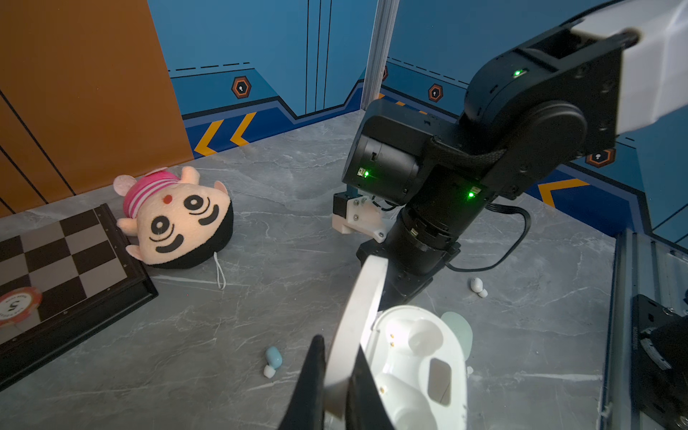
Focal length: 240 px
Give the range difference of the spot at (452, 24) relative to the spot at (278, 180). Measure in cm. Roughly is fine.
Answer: 11 cm
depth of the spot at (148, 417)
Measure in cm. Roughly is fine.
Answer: 23 cm
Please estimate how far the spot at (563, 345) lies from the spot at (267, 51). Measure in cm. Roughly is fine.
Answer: 72 cm
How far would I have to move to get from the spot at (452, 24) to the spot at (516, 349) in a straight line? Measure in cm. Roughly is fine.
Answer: 69 cm
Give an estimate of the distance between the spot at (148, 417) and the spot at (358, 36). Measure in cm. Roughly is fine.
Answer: 84 cm
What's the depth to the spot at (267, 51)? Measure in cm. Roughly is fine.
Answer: 54 cm
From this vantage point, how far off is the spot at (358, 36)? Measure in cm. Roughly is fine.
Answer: 70 cm
